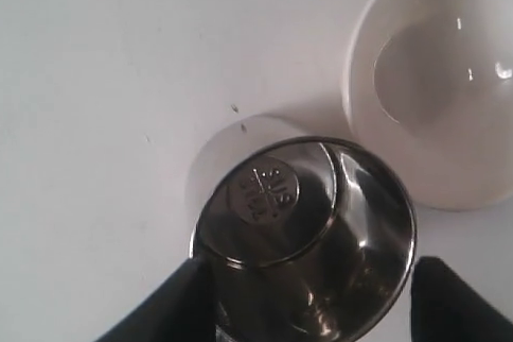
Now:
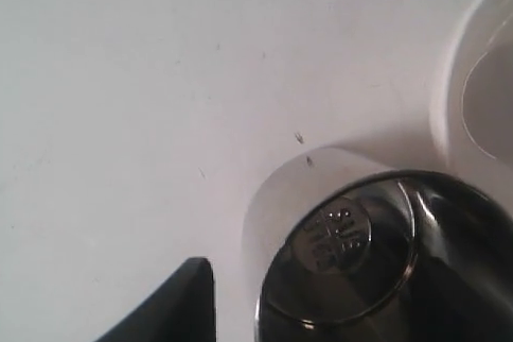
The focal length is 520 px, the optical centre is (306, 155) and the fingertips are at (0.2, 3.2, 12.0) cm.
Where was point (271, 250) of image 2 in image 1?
[204, 201]
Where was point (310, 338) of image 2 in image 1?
[240, 276]
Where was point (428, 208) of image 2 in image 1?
[345, 168]
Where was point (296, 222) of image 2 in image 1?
[223, 176]
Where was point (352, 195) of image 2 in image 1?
[278, 156]
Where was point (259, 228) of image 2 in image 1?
[197, 187]
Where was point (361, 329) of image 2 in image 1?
[286, 270]
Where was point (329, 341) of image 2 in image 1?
[257, 279]
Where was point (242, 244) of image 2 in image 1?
[185, 200]
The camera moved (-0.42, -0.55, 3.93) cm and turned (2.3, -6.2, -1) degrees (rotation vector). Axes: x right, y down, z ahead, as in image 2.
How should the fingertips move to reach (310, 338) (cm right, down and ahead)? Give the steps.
In image 1: (240, 276)
Lens distortion: small
With the camera's turn undone = (240, 276) rotated by (-2.3, 6.2, 1) degrees = (294, 296)
Disparity in y = 296 - 338 = -42 px
Pixels from centre = 296 - 155 = 141 px
Depth = (focal length · move down - pixels from centre · move ahead) / disparity = (520 · (-0.55) - 141 · 3.93) / (-42) = (-286 - 554.13) / (-42) = -840.13 / (-42) = 20.0 cm
Right of the camera = (x - centre x) · depth / focal length = (310 - 306) · 20.0 / 520 = 0.2 cm
Down from the camera = (y - centre y) · depth / focal length = (338 - 155) · 20.0 / 520 = 7.0 cm
From the fingertips = (right, down, depth) - fingertips = (0.2, 7.0, 20.0) - (0.2, 3.2, 12.0) = (0.0, 3.8, 8.0) cm
If I closed now, would that point be between the fingertips? no
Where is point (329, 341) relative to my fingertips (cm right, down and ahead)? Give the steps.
In image 1: (257, 279)
Lens distortion: small
With the camera's turn undone = (257, 279) rotated by (-2.3, 6.2, 1) degrees = (311, 300)
Disparity in y = 300 - 341 = -41 px
Pixels from centre = 300 - 155 = 145 px
Depth = (focal length · move down - pixels from centre · move ahead) / disparity = (520 · (-0.55) - 145 · 3.93) / (-41) = (-286 - 569.85) / (-41) = -855.85 / (-41) = 20.9 cm
Right of the camera = (x - centre x) · depth / focal length = (329 - 306) · 20.9 / 520 = 0.9 cm
Down from the camera = (y - centre y) · depth / focal length = (341 - 155) · 20.9 / 520 = 7.5 cm
From the fingertips = (right, down, depth) - fingertips = (0.9, 7.5, 20.9) - (0.2, 3.2, 12.0) = (0.7, 4.3, 8.9) cm
If I closed now, would that point be between the fingertips? no
